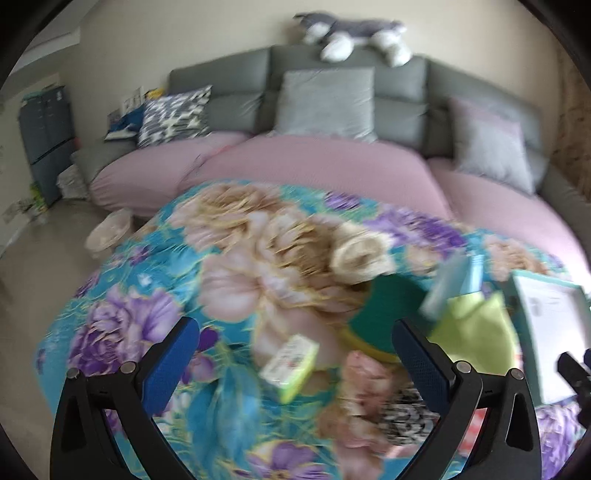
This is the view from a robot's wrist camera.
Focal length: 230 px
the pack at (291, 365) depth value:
15.2 centimetres
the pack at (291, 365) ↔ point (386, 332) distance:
10.0 centimetres
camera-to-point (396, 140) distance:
80.1 centimetres
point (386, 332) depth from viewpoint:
19.6 centimetres
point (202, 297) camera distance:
26.4 centimetres
